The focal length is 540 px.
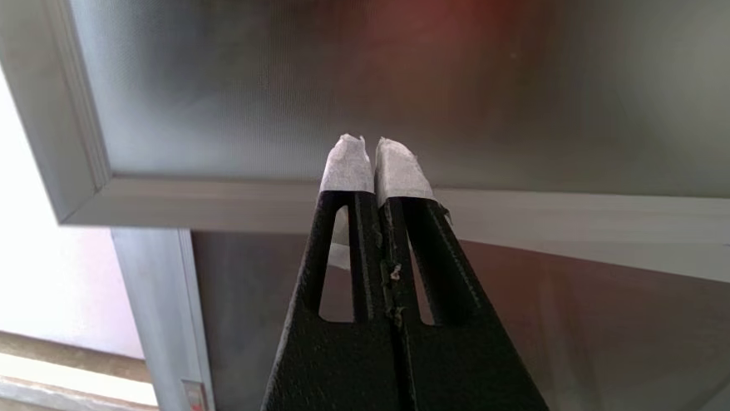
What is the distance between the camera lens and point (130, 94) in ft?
1.139

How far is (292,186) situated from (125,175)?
0.408ft

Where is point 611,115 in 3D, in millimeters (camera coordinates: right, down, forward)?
(148, -55, 329)

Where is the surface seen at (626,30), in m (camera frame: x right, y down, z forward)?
(0.150, -0.101, 0.312)

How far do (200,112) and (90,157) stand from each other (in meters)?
0.083

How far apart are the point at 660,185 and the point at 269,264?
31.3cm

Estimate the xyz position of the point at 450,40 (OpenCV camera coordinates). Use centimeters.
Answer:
(5.1, -10.0, 32.2)

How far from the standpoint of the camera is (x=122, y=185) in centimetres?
37.4

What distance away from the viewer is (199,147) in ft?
1.209

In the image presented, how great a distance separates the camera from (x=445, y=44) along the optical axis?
323 millimetres

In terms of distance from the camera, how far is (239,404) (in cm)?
66.8

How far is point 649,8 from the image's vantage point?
1.001 feet

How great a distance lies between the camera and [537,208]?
367mm

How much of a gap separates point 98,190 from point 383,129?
0.681 feet

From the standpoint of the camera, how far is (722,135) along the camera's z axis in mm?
336

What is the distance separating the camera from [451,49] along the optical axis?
0.323 metres

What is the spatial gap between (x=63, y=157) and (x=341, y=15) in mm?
201

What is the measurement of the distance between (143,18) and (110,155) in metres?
0.103
